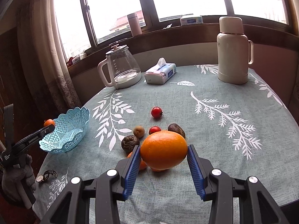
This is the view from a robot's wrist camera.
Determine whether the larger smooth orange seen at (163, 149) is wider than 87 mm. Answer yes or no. no
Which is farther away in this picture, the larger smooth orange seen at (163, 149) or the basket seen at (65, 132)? the basket
